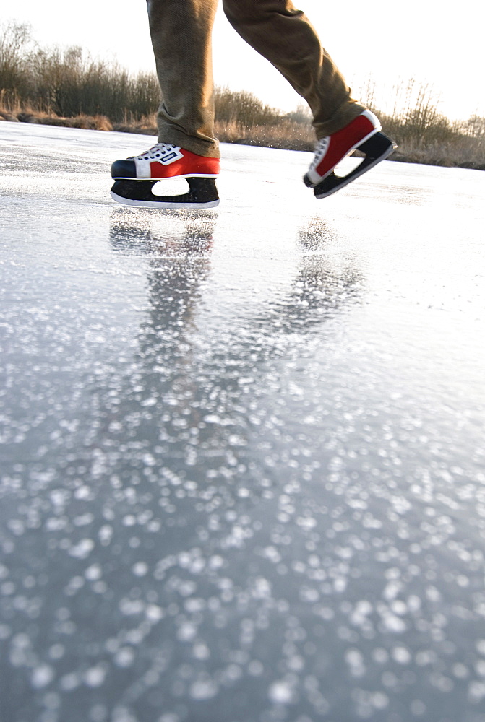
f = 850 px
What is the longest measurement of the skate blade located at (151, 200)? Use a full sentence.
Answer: The actual length of the skate blade located at (151, 200) is close to 0.30 m.
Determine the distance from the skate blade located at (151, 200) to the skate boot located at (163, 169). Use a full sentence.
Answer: The skate boot located at (163, 169) lies at a distance from the skate blade located at (151, 200) of about 0.11 m.
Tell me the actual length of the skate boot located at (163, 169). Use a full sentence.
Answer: Taking its longest dimension, the skate boot located at (163, 169) measures about 0.29 m.
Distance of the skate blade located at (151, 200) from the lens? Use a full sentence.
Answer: The range from the camera to the skate blade located at (151, 200) is 2.38 m.
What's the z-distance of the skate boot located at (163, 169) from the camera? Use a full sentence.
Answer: From the lens, the skate boot located at (163, 169) is about 2.31 m away.
